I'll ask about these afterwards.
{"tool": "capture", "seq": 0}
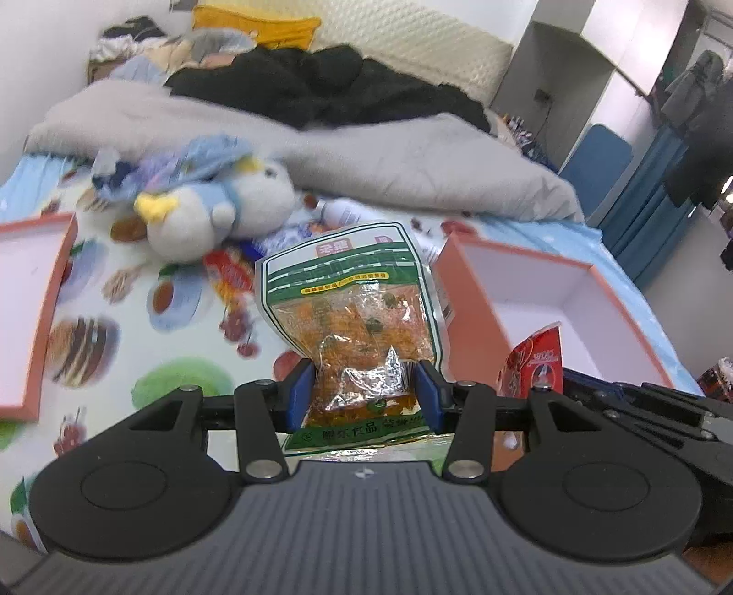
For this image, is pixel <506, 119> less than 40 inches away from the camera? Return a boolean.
False

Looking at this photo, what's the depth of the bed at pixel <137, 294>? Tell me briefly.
Looks like 14.0 inches.

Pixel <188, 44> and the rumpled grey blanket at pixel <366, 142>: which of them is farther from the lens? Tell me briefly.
That would be pixel <188, 44>.

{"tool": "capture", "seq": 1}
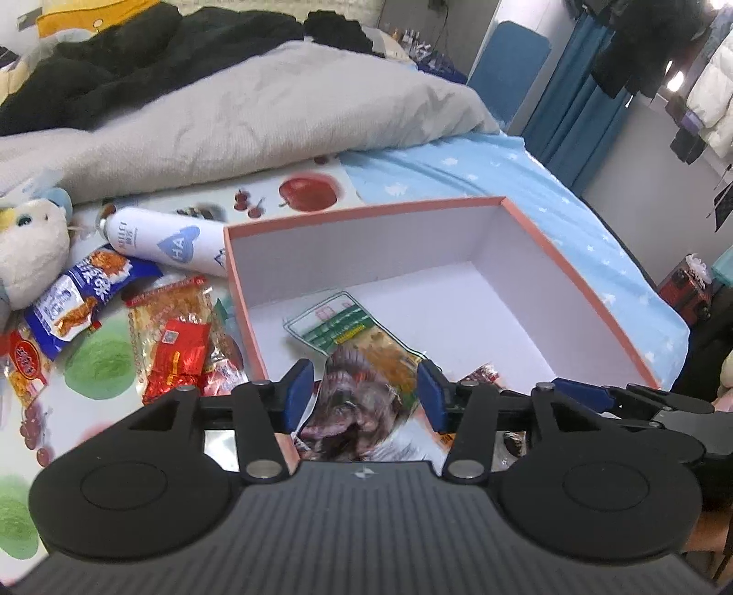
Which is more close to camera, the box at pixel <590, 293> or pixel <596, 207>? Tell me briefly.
The box at pixel <590, 293> is closer.

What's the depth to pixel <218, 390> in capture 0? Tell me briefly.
Close to 12.4 inches.

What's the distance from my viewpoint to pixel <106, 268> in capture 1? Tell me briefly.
Roughly 11.8 inches from the viewpoint.

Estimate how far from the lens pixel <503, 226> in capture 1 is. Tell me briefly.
It's roughly 16.2 inches from the lens.

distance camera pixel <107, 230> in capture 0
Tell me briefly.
It's 15.8 inches away.

